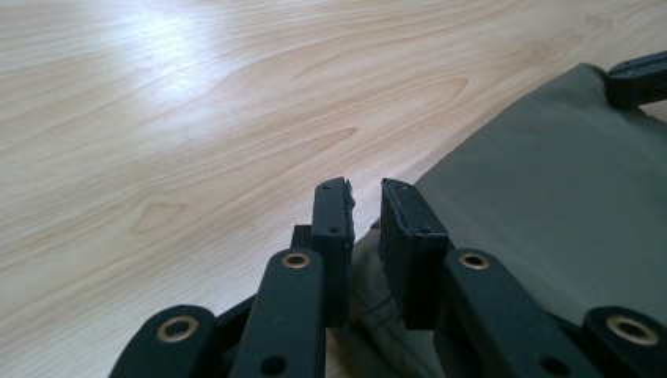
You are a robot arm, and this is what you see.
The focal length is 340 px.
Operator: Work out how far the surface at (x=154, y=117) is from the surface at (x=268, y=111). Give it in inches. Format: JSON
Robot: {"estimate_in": 2.1}
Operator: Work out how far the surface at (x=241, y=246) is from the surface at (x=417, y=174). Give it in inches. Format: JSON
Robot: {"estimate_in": 3.7}
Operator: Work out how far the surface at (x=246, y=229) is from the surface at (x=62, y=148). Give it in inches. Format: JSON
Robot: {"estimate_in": 3.4}
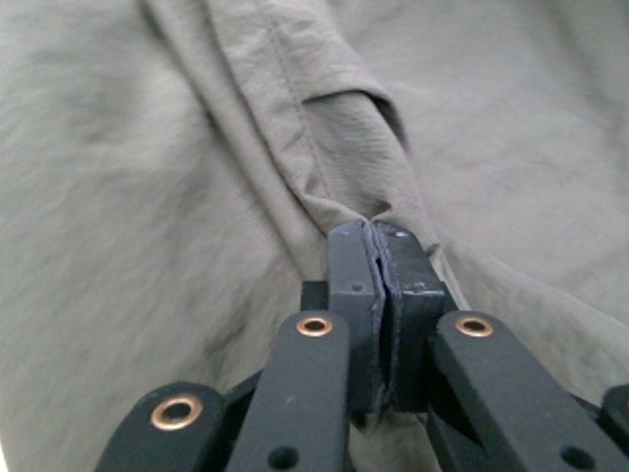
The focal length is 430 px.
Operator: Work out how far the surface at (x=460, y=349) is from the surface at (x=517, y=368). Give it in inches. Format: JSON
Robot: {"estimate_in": 0.3}
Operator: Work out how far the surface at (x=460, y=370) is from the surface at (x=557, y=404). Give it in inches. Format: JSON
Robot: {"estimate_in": 0.5}
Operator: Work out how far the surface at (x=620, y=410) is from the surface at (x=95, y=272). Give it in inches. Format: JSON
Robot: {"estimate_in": 4.9}
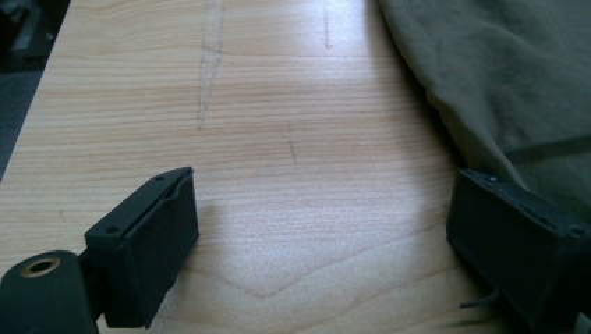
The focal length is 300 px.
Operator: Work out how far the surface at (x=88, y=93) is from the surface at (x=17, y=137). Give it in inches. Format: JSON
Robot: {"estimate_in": 1.2}
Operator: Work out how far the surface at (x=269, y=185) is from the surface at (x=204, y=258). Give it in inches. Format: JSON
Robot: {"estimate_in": 1.3}
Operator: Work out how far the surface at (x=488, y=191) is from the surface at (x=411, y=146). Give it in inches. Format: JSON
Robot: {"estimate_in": 1.8}
